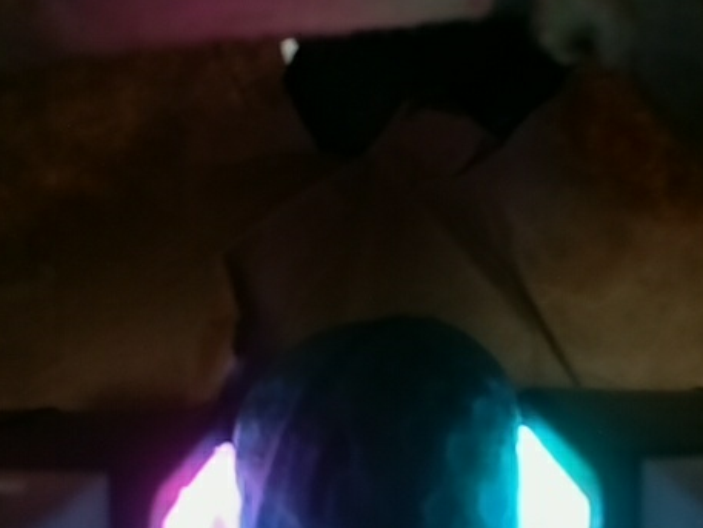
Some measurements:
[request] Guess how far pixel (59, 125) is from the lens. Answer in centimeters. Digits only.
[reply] 6.8
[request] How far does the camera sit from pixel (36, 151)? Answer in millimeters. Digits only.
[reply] 68
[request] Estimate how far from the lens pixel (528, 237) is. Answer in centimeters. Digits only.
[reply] 6.9
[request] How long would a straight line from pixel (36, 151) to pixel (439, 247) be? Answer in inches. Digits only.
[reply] 2.3
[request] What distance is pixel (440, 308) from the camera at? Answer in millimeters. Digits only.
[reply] 73
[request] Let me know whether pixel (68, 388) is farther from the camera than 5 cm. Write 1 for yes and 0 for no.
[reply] 1
